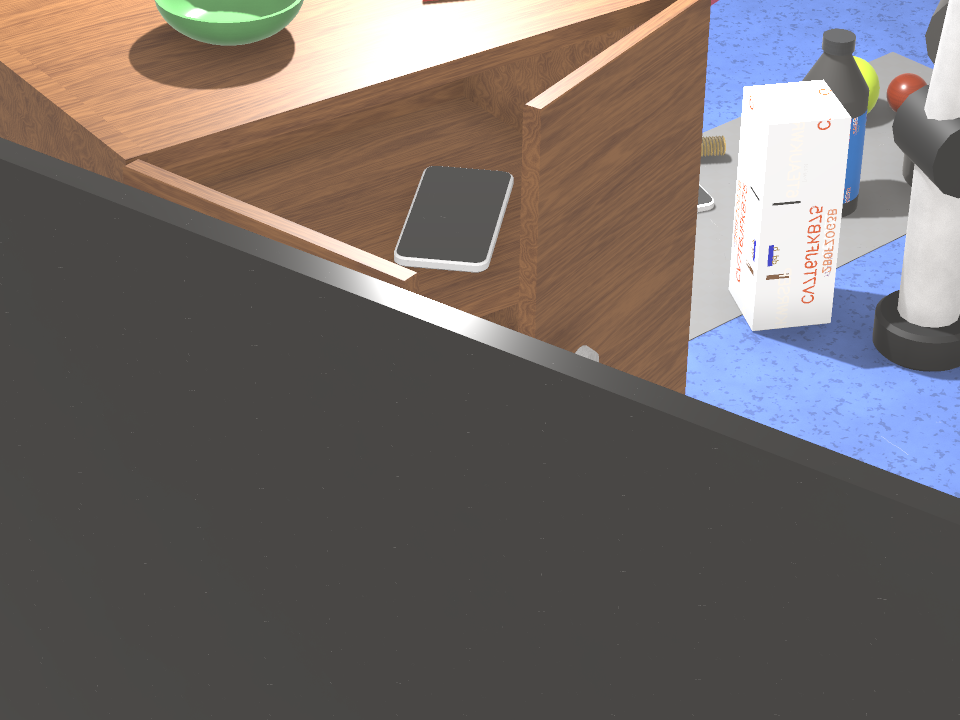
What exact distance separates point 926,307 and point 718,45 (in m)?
0.64

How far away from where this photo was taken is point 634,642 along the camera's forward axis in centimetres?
137.6

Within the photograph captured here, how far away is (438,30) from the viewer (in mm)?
1745

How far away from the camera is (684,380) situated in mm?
1979

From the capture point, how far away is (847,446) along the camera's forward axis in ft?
6.72

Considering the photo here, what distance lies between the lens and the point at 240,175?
6.487 feet

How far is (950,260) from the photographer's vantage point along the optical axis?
2104mm

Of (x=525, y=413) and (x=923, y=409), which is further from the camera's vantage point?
(x=923, y=409)

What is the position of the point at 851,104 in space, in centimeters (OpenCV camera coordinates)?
(33.9, -23.3, 230.2)

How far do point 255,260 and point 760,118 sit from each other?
0.79 meters

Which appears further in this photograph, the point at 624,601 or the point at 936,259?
the point at 936,259

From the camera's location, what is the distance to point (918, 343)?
83.75 inches

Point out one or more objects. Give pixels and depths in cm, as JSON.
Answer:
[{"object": "phone", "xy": [454, 219], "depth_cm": 190.5}]

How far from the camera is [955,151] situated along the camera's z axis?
2.03 m

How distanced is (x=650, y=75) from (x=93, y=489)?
487mm

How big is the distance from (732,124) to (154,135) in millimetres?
1028

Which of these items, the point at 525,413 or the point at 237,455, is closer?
the point at 525,413

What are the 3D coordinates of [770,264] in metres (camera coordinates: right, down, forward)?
(0.248, -0.082, 2.160)
